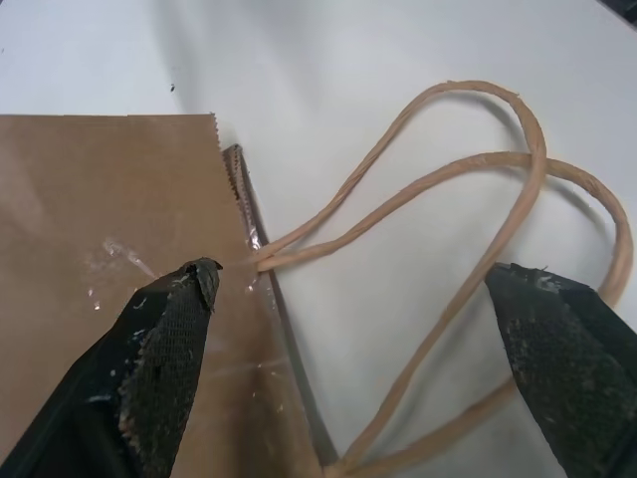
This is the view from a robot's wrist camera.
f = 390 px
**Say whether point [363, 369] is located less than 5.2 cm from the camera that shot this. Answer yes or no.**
no

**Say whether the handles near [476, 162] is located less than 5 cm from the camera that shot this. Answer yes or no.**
no

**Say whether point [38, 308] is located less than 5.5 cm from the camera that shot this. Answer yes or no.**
no

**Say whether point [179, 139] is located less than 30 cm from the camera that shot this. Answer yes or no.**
yes

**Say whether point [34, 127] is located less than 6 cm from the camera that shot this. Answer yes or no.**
no

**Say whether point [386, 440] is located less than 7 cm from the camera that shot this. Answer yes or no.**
no

